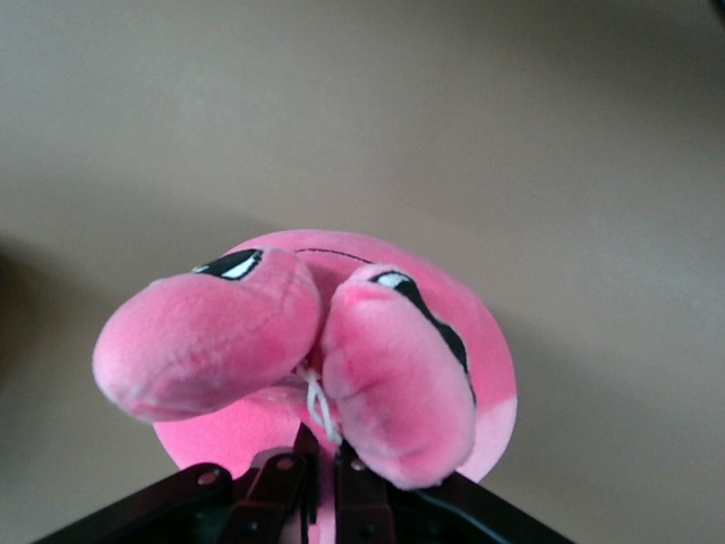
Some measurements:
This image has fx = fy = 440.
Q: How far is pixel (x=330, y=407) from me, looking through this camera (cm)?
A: Roughly 11.3 cm.
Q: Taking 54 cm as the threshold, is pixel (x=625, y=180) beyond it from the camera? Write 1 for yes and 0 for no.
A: 0
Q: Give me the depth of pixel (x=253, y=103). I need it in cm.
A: Roughly 37.2 cm.
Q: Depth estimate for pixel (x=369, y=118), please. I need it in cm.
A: Roughly 36.7 cm.
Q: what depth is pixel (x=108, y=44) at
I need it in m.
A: Roughly 0.374 m.
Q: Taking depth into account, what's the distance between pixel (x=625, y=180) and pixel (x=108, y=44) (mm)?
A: Roughly 454 mm.
